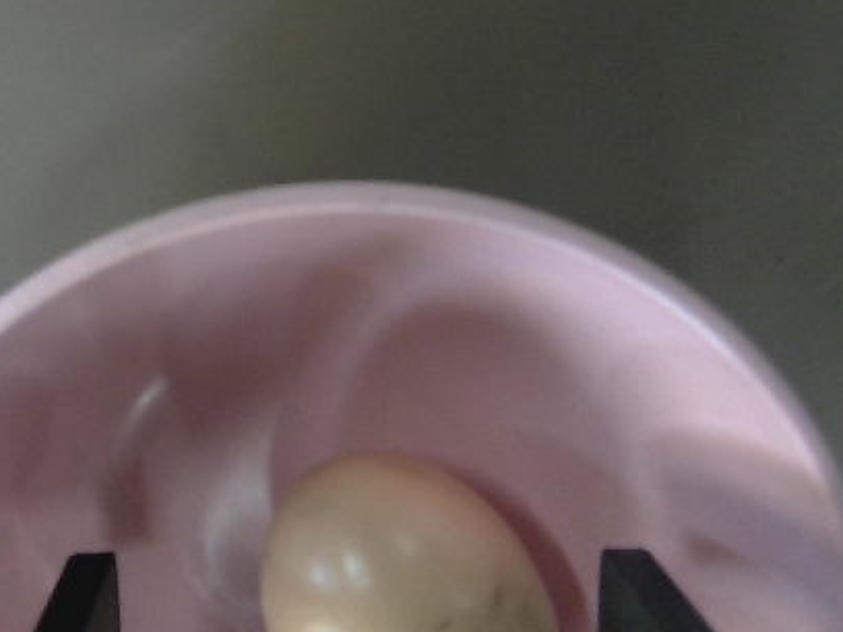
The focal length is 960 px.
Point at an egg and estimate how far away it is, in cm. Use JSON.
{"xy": [406, 602], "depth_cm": 13.6}
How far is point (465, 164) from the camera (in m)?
0.163
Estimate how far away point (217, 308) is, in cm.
16.1
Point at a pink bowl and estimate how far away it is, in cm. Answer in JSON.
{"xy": [135, 405], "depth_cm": 17.3}
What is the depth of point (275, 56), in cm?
15.8
